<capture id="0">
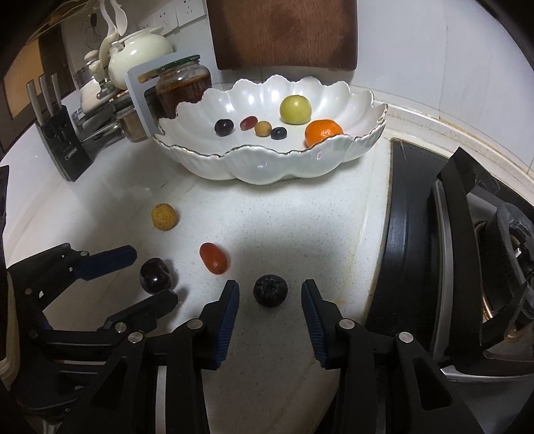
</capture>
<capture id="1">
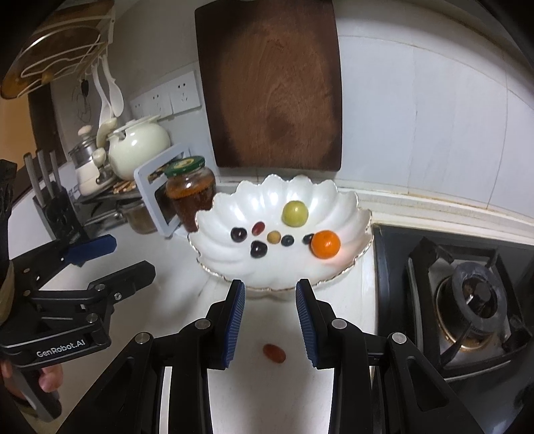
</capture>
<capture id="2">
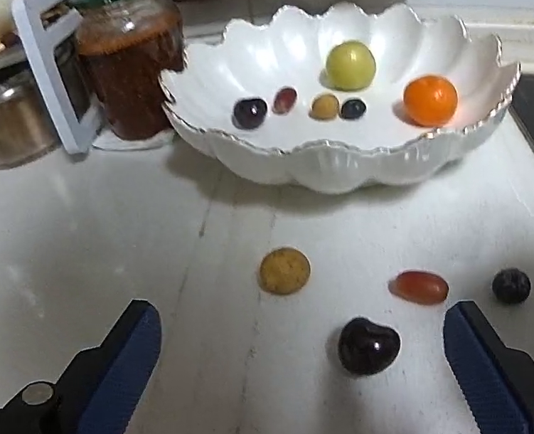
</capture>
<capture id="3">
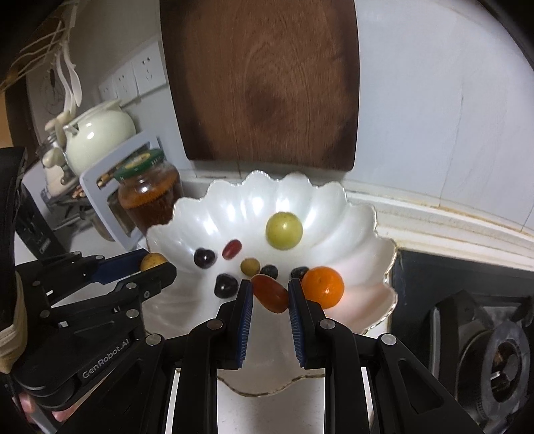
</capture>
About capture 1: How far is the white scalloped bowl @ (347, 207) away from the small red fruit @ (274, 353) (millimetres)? 266
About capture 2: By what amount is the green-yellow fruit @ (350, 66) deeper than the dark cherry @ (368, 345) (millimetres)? 187
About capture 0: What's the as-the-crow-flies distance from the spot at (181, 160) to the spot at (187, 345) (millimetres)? 154
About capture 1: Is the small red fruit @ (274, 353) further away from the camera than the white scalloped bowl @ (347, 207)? no
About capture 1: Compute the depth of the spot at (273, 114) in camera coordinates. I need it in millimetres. 330
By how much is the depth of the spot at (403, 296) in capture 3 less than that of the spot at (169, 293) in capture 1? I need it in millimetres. 99
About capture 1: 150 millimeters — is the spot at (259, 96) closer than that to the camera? no
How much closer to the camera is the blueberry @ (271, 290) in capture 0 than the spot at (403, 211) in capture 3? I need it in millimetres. 138
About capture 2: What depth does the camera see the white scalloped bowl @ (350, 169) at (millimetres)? 242
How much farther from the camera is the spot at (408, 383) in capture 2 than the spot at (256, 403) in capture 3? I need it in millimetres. 50
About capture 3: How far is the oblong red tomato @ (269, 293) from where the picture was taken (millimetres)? 114
